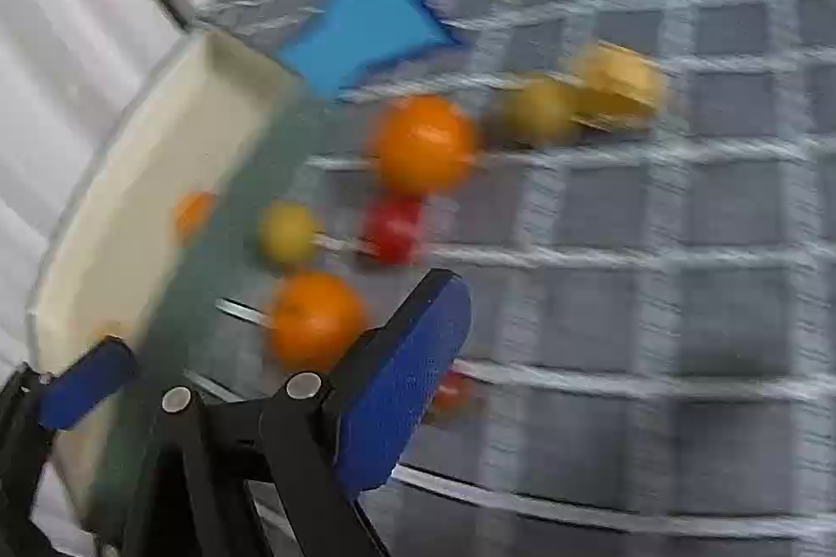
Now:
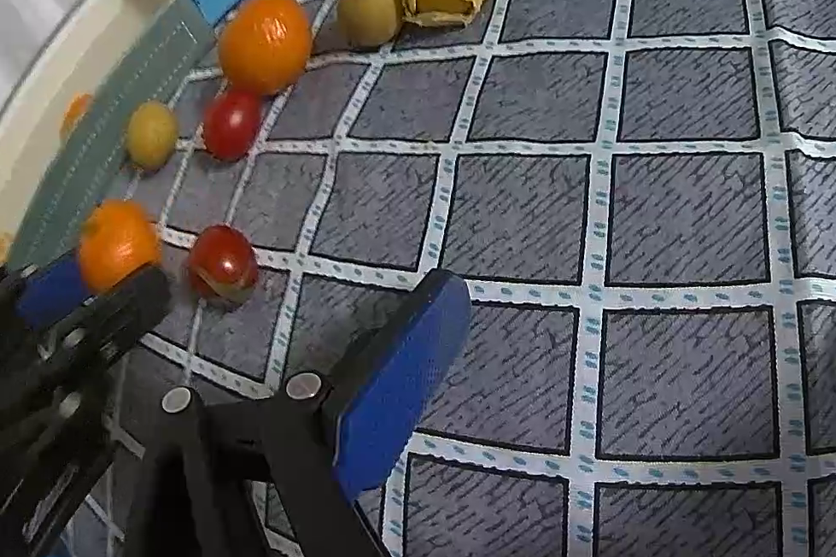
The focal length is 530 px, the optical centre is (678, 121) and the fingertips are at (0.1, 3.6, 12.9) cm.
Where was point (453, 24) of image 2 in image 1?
[632, 127]
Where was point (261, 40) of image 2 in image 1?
[419, 142]
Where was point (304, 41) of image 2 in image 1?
[462, 140]
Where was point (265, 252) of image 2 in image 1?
[465, 362]
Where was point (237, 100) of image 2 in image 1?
[396, 201]
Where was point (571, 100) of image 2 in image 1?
[771, 206]
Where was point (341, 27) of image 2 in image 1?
[500, 124]
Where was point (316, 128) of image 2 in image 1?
[502, 237]
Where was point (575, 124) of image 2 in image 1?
[780, 230]
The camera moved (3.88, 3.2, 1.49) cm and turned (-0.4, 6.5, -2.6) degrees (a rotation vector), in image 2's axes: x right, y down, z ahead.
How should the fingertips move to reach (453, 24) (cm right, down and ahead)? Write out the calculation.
Match in image 1: (632, 127)
Lens distortion: too large to triangulate
Depth ≈ 17.0 cm
Right of the camera ≈ -7.8 cm
Down from the camera ≈ -3.4 cm
Offset = (right, down, depth) - fingertips = (-7.8, -3.4, 17.0) - (0.1, 3.6, 12.9) = (-7.9, -7.0, 4.1) cm
Would the fingertips close on that exact spot? no
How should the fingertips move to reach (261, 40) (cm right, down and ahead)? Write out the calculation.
Match in image 1: (419, 142)
Lens distortion: too large to triangulate
Depth ≈ 13.9 cm
Right of the camera ≈ -14.4 cm
Down from the camera ≈ -2.8 cm
Offset = (right, down, depth) - fingertips = (-14.4, -2.8, 13.9) - (0.1, 3.6, 12.9) = (-14.5, -6.4, 1.0) cm
Would the fingertips close on that exact spot? no
